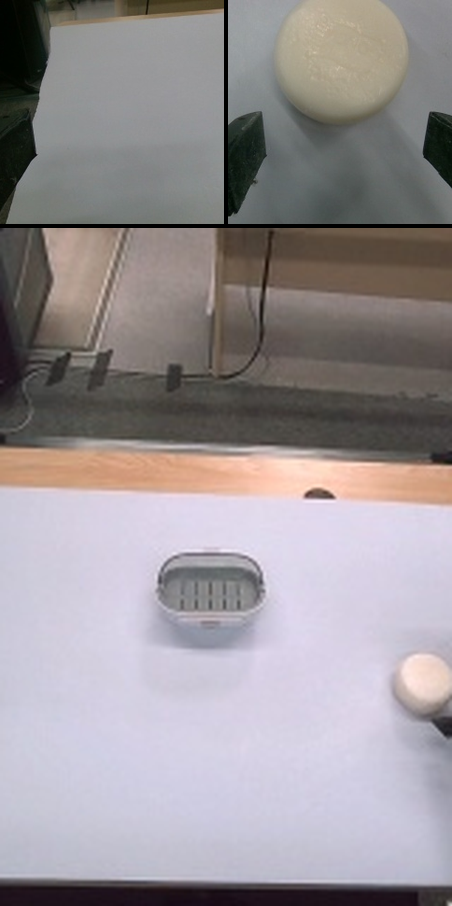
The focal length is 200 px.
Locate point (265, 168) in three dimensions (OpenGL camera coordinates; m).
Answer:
(-0.044, -0.033, -0.117)

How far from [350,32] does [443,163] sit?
0.068 meters

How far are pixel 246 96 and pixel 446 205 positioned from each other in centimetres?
13.5

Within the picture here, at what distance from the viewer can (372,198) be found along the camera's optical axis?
0.392 feet

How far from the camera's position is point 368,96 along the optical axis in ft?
0.297

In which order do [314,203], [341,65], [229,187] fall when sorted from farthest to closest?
[314,203], [341,65], [229,187]

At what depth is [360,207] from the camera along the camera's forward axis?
0.389ft

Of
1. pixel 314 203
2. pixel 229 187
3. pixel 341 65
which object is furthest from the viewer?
pixel 314 203

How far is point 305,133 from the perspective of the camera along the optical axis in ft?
0.395

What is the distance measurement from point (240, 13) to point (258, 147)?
92 millimetres

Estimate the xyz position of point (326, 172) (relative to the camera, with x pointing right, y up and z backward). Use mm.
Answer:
(-8, -35, -119)

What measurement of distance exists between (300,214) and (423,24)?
13.8 centimetres

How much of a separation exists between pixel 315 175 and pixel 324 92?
0.055 m

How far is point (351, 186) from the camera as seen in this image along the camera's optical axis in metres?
0.119

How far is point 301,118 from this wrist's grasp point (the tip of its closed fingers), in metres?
0.027

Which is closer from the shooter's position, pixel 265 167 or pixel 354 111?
pixel 354 111

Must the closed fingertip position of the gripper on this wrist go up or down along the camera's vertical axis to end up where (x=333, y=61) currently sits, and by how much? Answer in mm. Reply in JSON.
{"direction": "up", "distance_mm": 29}

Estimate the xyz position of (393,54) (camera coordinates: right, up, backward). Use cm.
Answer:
(2.4, 2.6, -9.2)

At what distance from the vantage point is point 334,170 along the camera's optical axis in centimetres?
12.0

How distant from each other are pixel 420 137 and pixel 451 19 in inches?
3.06

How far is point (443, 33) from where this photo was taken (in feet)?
0.428

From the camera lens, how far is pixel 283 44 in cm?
9.0

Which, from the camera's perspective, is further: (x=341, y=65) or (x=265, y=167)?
(x=265, y=167)

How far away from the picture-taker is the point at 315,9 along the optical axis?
0.092 m

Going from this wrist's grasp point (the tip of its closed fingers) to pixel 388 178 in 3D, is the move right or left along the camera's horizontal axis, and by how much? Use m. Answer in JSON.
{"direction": "right", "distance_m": 0.026}

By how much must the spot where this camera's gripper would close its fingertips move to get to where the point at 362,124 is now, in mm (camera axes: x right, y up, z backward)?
(11, -1, -10)
